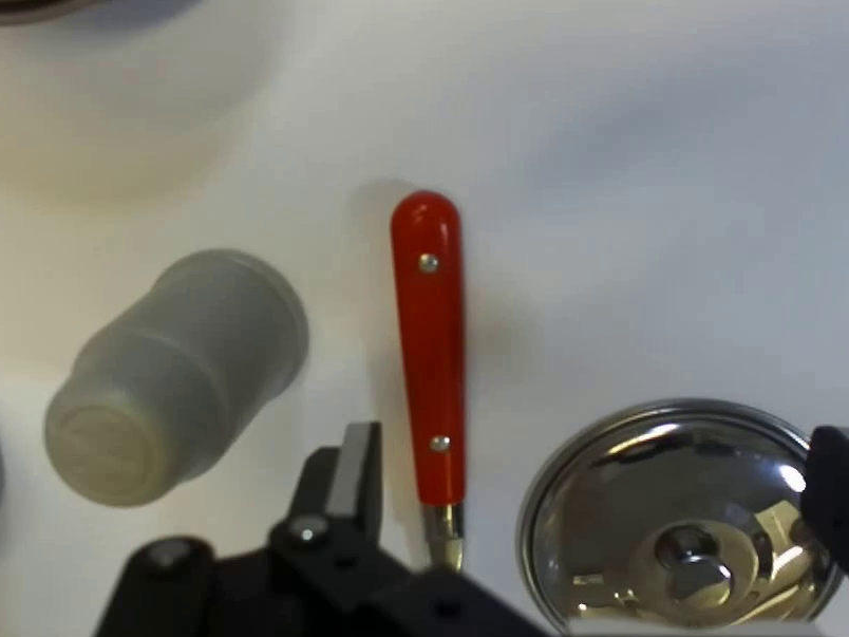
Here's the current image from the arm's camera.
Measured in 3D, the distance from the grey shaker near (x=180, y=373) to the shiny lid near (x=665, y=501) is 0.134 metres.
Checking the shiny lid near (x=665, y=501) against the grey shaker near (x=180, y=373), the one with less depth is the grey shaker.
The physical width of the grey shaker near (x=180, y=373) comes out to 0.037 metres.
